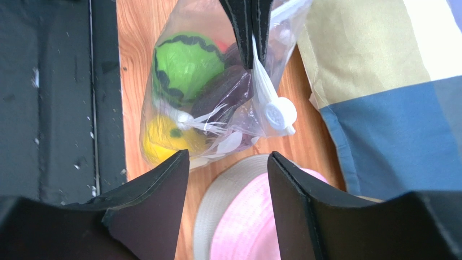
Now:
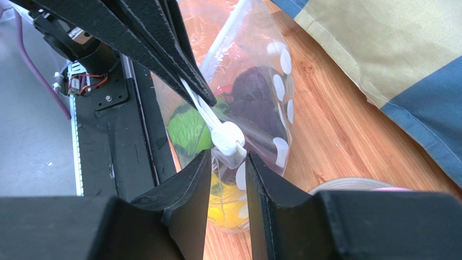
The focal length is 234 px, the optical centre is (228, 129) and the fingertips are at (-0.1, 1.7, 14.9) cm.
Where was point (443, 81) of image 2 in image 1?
[369, 104]
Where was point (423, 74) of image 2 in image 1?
[360, 94]
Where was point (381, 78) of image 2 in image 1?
[331, 86]
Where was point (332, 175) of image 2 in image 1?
[266, 150]
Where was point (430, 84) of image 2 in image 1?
[361, 103]
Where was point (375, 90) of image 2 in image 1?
[322, 92]
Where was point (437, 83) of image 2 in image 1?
[365, 104]
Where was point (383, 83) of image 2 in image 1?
[330, 90]
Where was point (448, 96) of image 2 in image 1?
[368, 115]
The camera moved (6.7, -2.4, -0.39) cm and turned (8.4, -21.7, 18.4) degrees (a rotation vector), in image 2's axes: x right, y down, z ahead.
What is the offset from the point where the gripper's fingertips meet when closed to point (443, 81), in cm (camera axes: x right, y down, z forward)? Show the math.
Same point in image 1: (369, 104)
Lens distortion: small
With the camera's turn undone = (369, 104) rotated by (-8.4, 21.7, -18.4) degrees = (509, 59)
Shift in x = 509 - 443 = 66 px
Pixels from centre = 509 - 228 = 281 px
Depth = (focal length × move right - pixels from centre × move ahead) / shift = (234 × 6.7 - 281 × (-0.39)) / 66 = (1567.8 - (-109.59)) / 66 = 1677.39 / 66 = 25.4 cm
Right of the camera ≈ 23.7 cm
Down from the camera ≈ -5.3 cm
Offset = (right, down, depth) - fingertips = (23.7, -5.3, 25.4) - (-0.1, 1.7, 14.9) = (23.8, -7.0, 10.5) cm
Between the fingers? no
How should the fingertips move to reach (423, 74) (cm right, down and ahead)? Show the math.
Same point in image 1: (360, 94)
Lens distortion: small
With the camera's turn undone = (360, 94) rotated by (-8.4, 21.7, -18.4) degrees = (487, 52)
Shift in x = 487 - 423 = 64 px
Pixels from centre = 487 - 228 = 259 px
Depth = (focal length × move right - pixels from centre × move ahead) / shift = (234 × 6.7 - 259 × (-0.39)) / 64 = (1567.8 - (-101.01)) / 64 = 1668.81 / 64 = 26.1 cm
Right of the camera ≈ 22.1 cm
Down from the camera ≈ -6.2 cm
Offset = (right, down, depth) - fingertips = (22.1, -6.2, 26.1) - (-0.1, 1.7, 14.9) = (22.2, -7.9, 11.2) cm
Between the fingers? no
